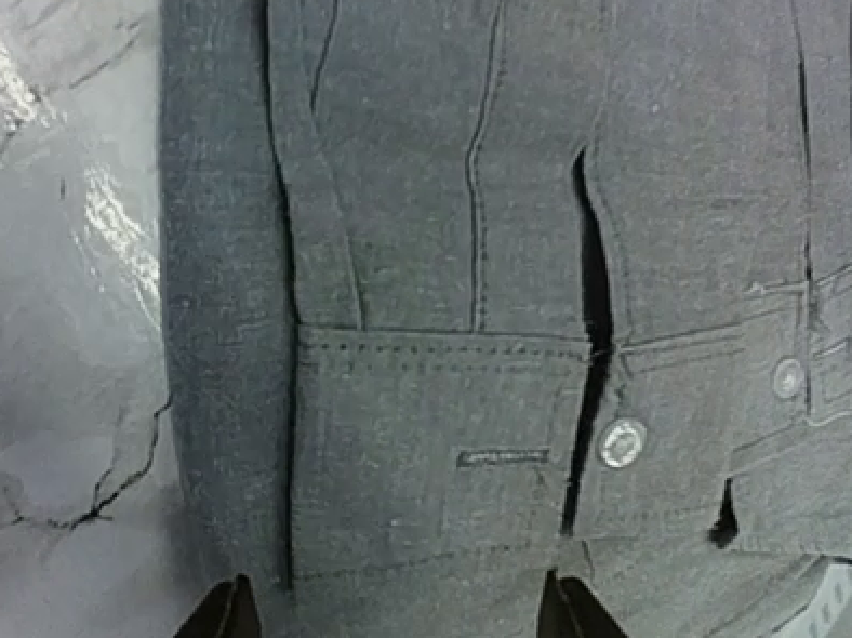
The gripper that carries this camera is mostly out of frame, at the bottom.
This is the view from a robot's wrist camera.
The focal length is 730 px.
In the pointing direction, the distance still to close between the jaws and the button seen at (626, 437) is 6.0cm.
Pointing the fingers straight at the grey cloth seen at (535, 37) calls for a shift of 2.7cm to the right and 6.5cm up.
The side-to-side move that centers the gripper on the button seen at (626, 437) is 5.2cm to the right.
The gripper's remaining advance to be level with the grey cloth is 8.0cm.
